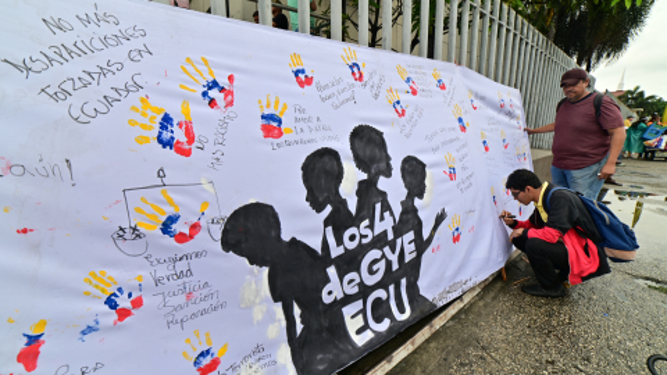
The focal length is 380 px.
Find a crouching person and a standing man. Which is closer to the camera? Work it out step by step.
Crouching person: at (555, 236), depth ≈ 250.2 cm
Standing man: at (584, 136), depth ≈ 295.2 cm
Compare the depths: 250.2 < 295.2
Closer: crouching person
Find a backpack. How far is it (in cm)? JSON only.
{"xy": [607, 229], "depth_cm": 242.0}
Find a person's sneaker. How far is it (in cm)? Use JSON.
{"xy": [544, 292], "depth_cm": 264.5}
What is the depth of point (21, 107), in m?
1.269
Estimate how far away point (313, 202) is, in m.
1.822
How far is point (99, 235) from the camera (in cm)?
136.6
